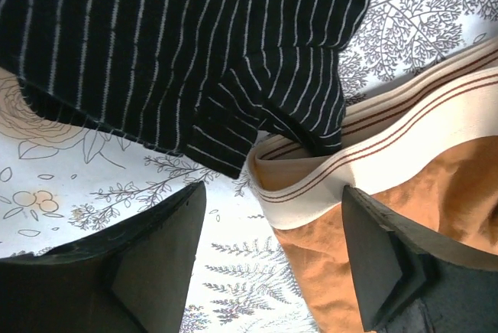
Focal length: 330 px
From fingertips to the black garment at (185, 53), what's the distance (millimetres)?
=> The black garment at (185, 53) is 83 mm away.
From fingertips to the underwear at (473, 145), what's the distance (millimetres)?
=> The underwear at (473, 145) is 98 mm away.
